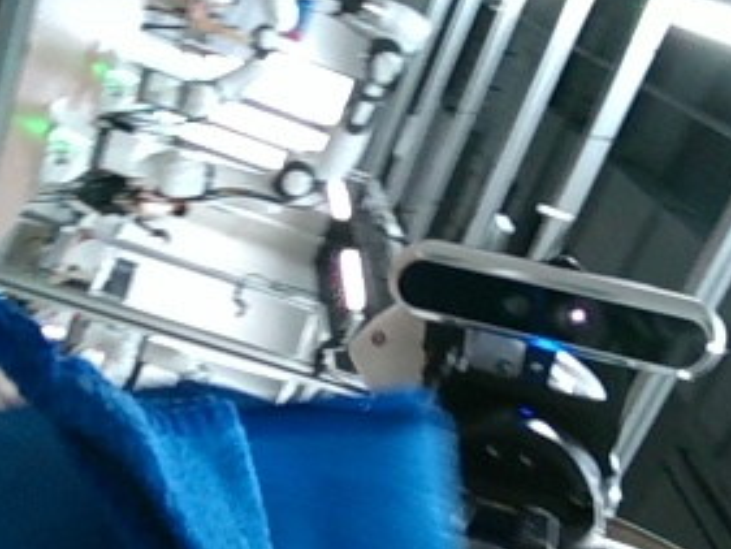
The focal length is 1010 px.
Input: closest to cam between point (81, 441) and point (716, 347)?
A. point (81, 441)
B. point (716, 347)
Output: A. point (81, 441)
Input: closest to cam between point (326, 422) and point (227, 477)?
A. point (227, 477)
B. point (326, 422)
Output: A. point (227, 477)
Input: closest to cam between point (495, 435) and point (305, 519)?
A. point (305, 519)
B. point (495, 435)
Output: A. point (305, 519)
